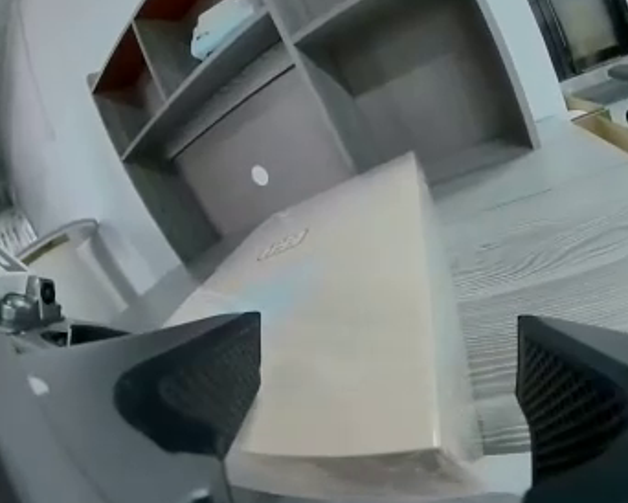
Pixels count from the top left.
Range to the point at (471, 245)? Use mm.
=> 199 mm
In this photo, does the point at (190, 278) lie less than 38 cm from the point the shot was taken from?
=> no
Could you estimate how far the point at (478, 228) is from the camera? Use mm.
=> 209 mm
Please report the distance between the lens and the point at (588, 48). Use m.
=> 1.332 m
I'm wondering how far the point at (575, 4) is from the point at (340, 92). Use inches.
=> 123.6 in
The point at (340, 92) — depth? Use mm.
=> 401 mm
